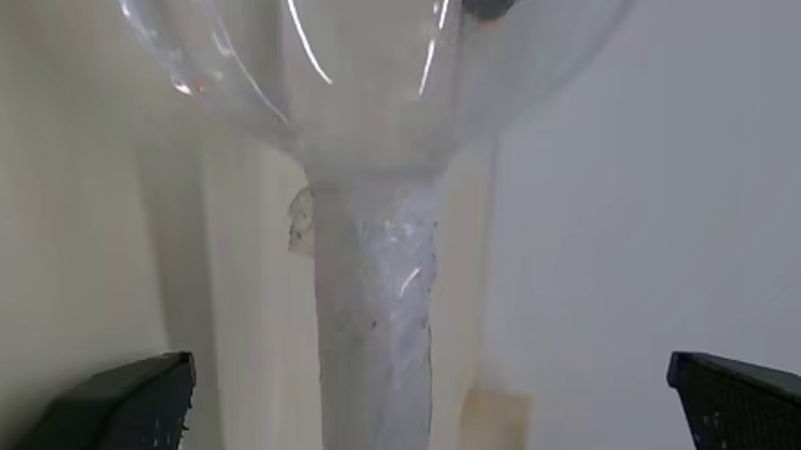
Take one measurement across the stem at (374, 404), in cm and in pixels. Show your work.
Physical span ≈ 1.6 cm
Edges: (323, 404), (431, 405)
Apparent span = √((431 - 323)² + (405 - 404)²) = 108 px
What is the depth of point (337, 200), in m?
0.092
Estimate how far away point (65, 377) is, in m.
0.094
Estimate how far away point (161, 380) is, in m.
0.085
